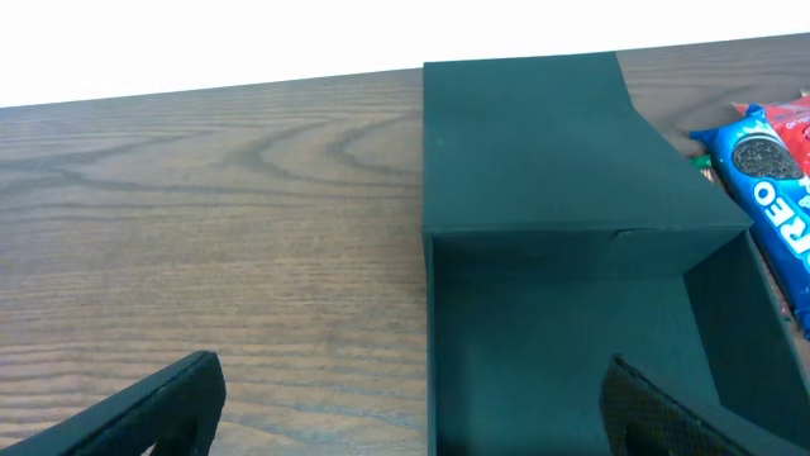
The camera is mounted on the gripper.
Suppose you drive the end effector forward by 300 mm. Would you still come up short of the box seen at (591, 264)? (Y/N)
N
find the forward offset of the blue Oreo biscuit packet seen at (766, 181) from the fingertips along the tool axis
8.7 in
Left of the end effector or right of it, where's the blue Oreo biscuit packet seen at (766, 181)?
right
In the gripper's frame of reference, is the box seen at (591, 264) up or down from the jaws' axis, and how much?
3.2 in down
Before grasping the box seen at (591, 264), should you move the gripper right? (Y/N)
Y
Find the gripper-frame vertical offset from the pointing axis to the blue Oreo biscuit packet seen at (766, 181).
1.2 in down
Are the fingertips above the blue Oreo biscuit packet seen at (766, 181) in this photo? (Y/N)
N
